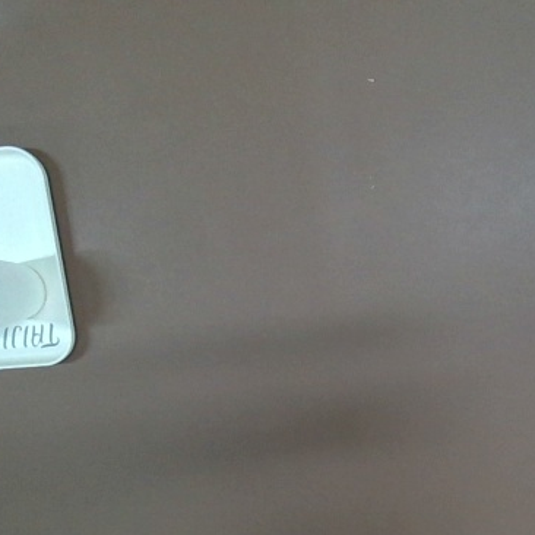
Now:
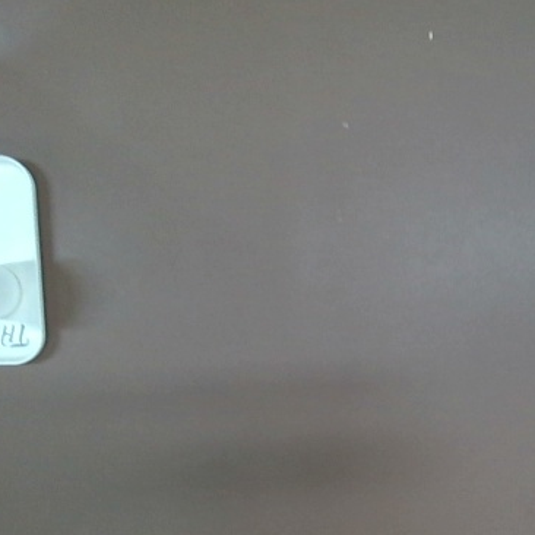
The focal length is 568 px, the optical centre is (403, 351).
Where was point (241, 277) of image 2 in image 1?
[271, 257]
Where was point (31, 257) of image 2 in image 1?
[51, 253]
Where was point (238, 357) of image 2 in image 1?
[275, 343]
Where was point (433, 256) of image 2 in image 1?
[476, 220]
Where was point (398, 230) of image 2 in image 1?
[436, 193]
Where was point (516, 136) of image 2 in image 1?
out of view
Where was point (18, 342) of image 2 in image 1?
[48, 342]
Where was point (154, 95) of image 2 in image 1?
[160, 65]
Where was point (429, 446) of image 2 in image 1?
[482, 425]
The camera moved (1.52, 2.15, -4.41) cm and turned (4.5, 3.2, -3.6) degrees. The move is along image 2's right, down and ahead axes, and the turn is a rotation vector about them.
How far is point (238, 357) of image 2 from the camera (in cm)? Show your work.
Same point in image 1: (275, 343)
Lens distortion: small
Without the rotation = (275, 343) rotated by (-4.5, -3.2, 3.6) degrees = (240, 379)
Shift in y = 379 - 357 = 22 px
Pixels from centre = 379 - 351 = 28 px
Depth = (focal length * move down - pixels from centre * move ahead) / shift = (568 * 2.15 - 28 * (-4.41)) / 22 = (1221.2 - (-123.48)) / 22 = 1344.68 / 22 = 61.1 cm
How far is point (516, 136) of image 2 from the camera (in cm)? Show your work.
Same point in image 1: out of view, so can't triangulate
Depth by eye ~ 59.9 cm
